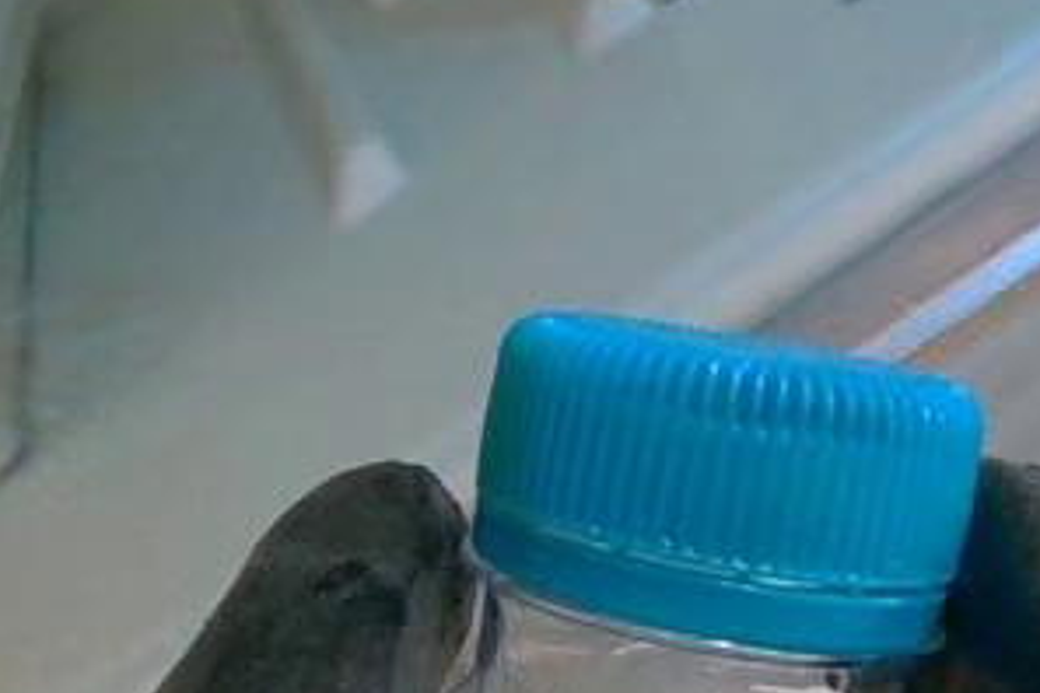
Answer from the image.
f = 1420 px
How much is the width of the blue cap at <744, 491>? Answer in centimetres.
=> About 1.7 cm
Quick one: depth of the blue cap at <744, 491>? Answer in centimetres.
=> About 8.0 cm
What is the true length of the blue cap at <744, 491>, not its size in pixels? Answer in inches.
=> About 1.2 in
